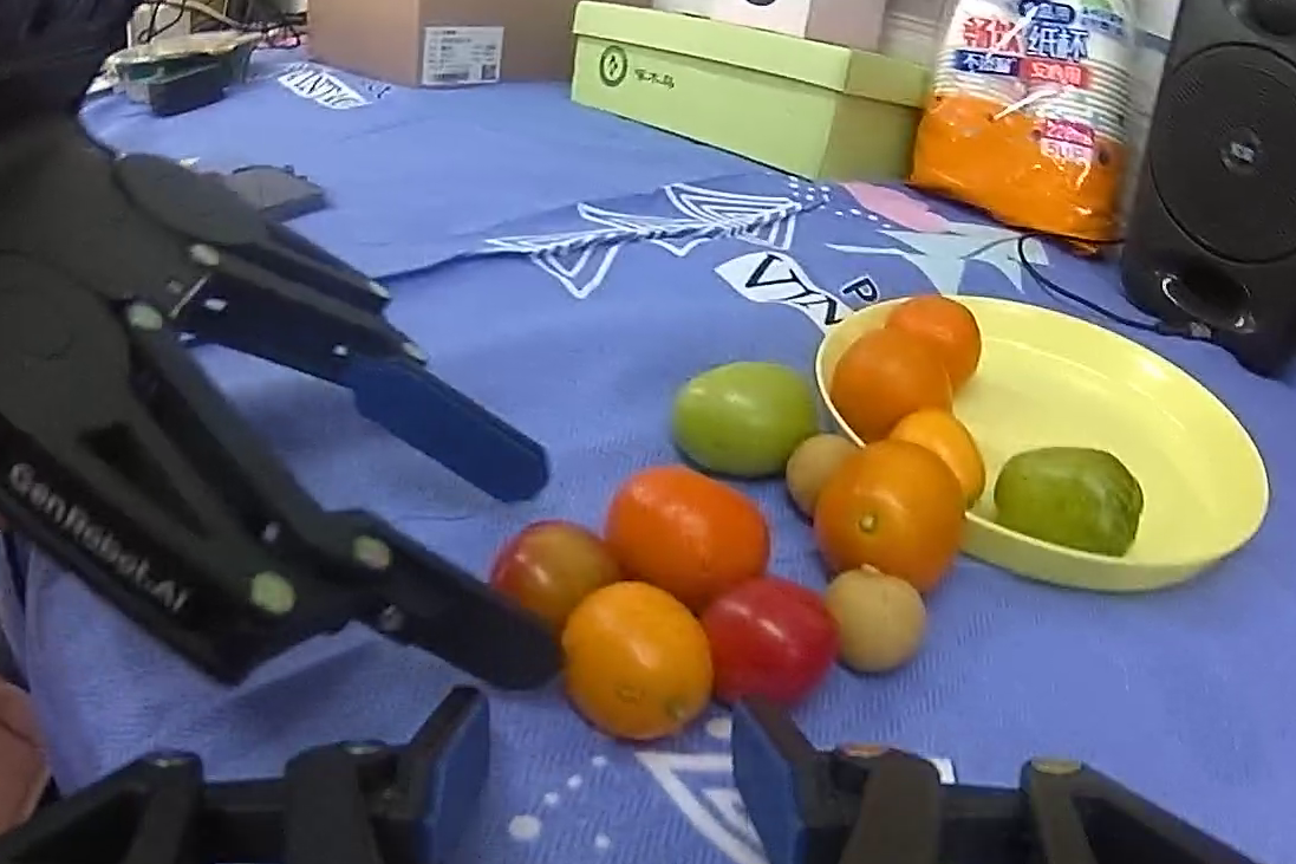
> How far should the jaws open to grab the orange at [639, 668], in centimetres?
My estimate is 2.9 cm.
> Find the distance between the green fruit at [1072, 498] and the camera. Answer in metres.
About 0.230 m.
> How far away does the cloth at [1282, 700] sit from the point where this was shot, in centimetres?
Depth: 19.9 cm.
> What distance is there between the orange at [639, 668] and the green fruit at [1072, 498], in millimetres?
Best guess: 146 mm.
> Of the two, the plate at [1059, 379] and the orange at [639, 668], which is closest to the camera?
The orange, I think.
